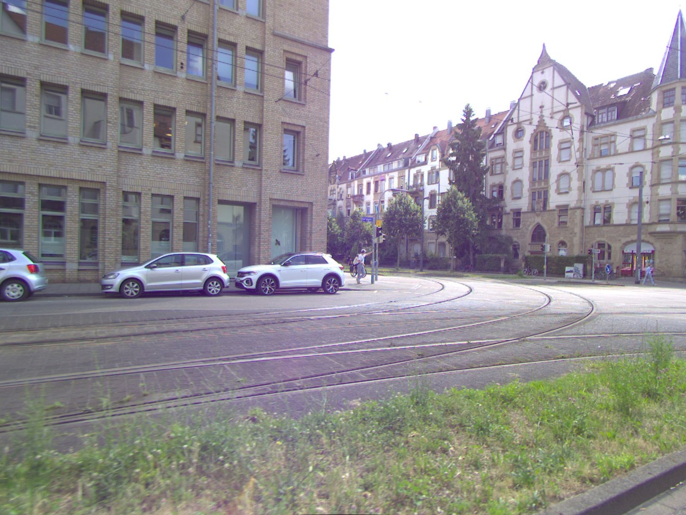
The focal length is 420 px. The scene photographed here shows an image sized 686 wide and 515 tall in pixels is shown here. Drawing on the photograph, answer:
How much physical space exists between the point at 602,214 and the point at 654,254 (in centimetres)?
952

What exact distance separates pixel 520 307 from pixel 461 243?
142ft

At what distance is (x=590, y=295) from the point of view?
58.1 ft

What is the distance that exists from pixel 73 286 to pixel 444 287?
15.0 metres

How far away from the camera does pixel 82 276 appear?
16.2 meters

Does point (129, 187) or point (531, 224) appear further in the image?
point (531, 224)

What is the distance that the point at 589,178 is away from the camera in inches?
1809

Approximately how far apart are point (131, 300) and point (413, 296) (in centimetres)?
902

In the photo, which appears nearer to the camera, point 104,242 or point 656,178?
point 104,242

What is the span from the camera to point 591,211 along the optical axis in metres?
47.7

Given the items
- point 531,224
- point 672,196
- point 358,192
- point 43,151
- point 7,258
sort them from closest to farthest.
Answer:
point 7,258
point 43,151
point 672,196
point 531,224
point 358,192

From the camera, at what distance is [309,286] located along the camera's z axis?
17.5 m

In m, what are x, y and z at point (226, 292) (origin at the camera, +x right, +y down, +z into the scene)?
(-4.00, 1.16, 14.47)

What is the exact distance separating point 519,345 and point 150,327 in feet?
21.5

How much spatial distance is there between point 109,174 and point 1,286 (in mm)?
6443

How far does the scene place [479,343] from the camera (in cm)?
724

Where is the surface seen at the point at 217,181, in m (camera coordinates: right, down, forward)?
(-5.53, -3.19, 18.59)

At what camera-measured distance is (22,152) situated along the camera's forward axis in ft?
49.3

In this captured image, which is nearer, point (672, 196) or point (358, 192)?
point (672, 196)

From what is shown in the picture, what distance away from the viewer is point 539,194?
163ft

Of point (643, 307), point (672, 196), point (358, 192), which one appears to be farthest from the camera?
point (358, 192)

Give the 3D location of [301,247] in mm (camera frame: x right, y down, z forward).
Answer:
(-2081, -453, 21150)

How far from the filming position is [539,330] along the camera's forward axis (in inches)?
338
